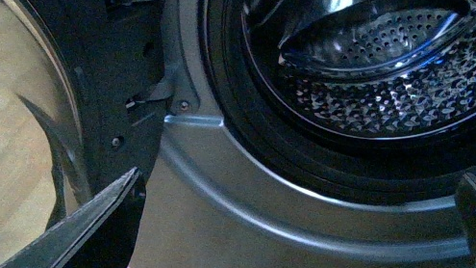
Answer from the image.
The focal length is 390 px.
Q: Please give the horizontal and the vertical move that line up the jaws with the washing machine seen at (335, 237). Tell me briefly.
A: 7.4 centimeters right and 27.4 centimeters down in the gripper's frame.
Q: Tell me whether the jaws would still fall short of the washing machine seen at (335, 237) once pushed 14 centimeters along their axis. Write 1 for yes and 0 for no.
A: 1
